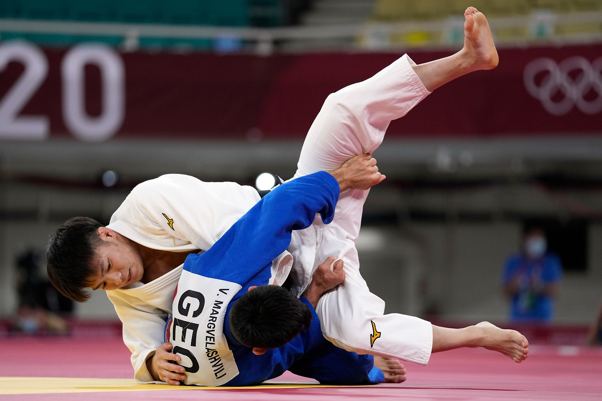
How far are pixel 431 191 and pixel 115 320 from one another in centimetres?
452

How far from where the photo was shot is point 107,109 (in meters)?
12.3

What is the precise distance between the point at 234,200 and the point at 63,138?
7.95 m

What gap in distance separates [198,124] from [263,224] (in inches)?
336

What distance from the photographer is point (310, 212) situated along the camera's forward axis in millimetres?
4117

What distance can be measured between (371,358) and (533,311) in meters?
8.58

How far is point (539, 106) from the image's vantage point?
11.8 meters

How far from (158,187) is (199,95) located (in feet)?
26.8

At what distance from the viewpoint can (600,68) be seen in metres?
11.3

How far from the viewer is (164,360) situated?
412 cm

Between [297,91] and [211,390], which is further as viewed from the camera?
[297,91]

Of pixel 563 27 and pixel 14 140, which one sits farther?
pixel 563 27

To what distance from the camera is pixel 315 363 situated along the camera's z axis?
4.56 meters

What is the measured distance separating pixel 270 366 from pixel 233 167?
13.0 metres

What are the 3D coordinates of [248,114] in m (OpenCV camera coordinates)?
(-0.48, -0.79, 12.52)

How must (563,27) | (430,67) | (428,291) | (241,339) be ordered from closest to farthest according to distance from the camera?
(241,339)
(430,67)
(563,27)
(428,291)

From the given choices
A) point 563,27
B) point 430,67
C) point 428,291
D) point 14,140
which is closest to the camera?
point 430,67

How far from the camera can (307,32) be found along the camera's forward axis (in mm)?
13375

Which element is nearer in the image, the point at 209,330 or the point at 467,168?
the point at 209,330

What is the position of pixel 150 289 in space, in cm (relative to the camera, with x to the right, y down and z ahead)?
(-48, 29, 434)

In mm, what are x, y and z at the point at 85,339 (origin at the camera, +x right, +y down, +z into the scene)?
(-2172, 1400, 13664)

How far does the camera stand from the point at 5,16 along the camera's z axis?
16.2 metres

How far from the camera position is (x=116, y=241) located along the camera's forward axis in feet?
14.2
